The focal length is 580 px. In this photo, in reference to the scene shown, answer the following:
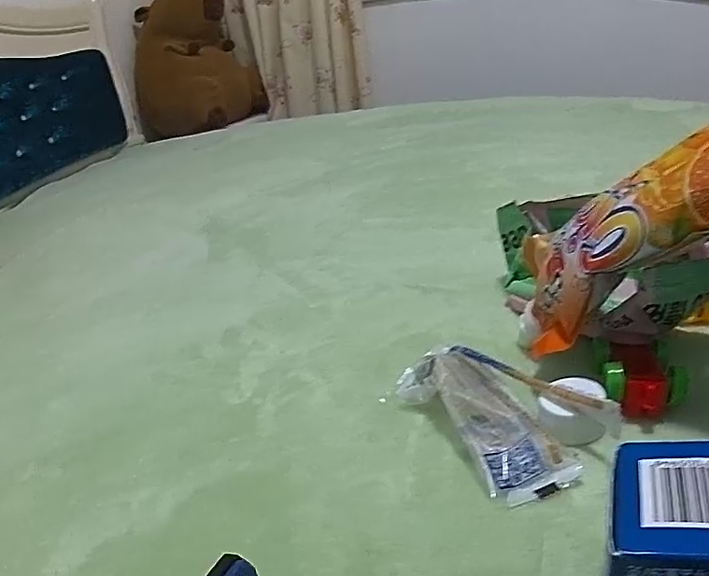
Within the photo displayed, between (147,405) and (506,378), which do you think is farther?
(147,405)

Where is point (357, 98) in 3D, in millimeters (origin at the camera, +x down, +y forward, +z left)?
(-755, 2215, 18)

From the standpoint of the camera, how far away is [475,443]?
0.736 ft

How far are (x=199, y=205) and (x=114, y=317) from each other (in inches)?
15.03

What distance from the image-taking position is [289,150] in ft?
3.795

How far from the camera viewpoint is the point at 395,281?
0.430 m

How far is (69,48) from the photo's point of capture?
5.544 ft

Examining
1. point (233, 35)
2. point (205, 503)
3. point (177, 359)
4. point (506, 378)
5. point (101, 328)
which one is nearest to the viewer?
point (205, 503)

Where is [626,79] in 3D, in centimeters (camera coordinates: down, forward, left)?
(-84.2, 192.8, -96.9)

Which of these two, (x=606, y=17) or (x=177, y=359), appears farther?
(x=606, y=17)

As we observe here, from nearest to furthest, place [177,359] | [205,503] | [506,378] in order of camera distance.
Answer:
[205,503], [506,378], [177,359]

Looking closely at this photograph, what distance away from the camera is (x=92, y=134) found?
1.750m

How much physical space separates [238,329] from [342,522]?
213mm

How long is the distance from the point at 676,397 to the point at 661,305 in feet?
0.148

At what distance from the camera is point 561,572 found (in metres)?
0.167

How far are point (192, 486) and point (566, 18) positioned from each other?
2.198m

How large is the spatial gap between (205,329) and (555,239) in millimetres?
256

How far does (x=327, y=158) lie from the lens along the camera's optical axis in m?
0.989

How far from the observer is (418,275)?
432 mm

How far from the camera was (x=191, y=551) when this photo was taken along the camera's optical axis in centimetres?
21.3

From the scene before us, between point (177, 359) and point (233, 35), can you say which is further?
point (233, 35)

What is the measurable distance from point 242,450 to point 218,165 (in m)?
0.984

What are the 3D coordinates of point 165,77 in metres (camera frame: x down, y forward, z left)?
(-0.820, 2.031, 0.750)
